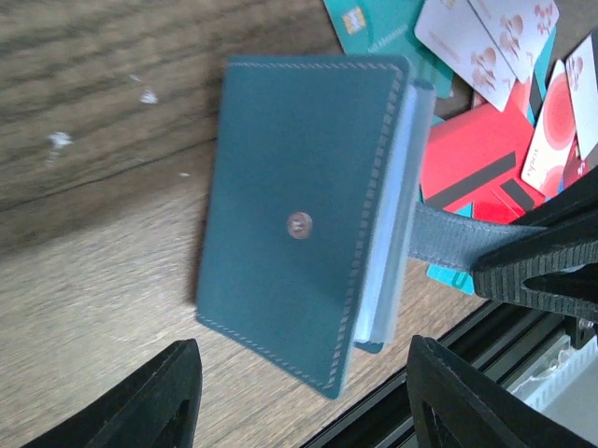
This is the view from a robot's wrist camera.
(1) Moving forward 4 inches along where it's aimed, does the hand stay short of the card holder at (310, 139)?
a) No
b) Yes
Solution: a)
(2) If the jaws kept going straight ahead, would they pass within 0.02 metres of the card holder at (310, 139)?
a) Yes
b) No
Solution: b)
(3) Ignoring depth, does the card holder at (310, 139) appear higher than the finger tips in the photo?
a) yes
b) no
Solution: a)
